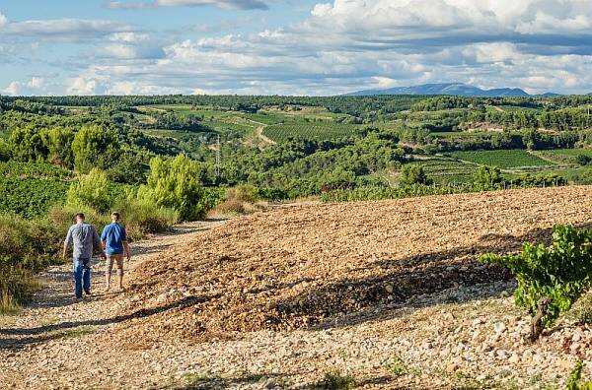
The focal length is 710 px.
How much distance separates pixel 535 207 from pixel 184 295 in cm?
1172

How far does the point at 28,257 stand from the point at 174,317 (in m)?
8.54

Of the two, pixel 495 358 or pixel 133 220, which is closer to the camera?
pixel 495 358

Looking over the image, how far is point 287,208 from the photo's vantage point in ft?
115

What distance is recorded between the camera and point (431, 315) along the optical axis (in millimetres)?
10250

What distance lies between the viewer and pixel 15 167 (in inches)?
2869

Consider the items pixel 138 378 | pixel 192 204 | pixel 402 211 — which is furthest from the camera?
pixel 192 204

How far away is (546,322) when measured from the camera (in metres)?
8.09

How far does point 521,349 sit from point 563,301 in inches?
29.9

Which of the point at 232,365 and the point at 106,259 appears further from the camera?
the point at 106,259

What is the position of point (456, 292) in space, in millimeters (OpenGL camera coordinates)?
(2574, -1560, -11438)

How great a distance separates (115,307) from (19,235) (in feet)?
28.2

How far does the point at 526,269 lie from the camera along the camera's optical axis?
27.5ft

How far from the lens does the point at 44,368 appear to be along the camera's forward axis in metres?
9.87

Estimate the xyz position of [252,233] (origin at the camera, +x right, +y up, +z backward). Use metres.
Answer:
(-1.42, -1.26, -23.06)

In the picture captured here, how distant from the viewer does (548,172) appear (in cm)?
7462

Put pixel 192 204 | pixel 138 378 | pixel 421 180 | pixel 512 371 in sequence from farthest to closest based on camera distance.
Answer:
pixel 421 180, pixel 192 204, pixel 138 378, pixel 512 371

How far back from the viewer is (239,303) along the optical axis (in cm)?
1244

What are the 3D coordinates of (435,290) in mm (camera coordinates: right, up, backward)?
(2329, -1588, -11883)

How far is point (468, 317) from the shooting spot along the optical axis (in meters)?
9.66

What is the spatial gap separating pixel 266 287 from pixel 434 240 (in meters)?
4.70

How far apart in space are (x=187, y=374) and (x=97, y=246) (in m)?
6.46

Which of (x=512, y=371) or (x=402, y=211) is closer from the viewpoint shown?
(x=512, y=371)
